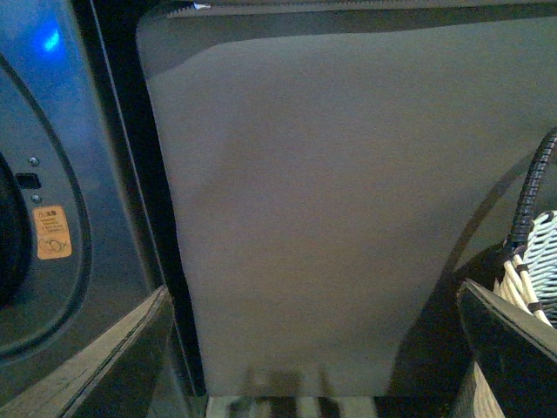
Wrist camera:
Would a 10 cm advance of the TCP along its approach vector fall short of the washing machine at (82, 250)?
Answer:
Yes
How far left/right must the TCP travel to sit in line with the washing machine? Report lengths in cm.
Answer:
21.5 left
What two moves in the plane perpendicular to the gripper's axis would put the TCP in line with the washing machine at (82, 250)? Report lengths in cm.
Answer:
21.5 left / 14.5 down
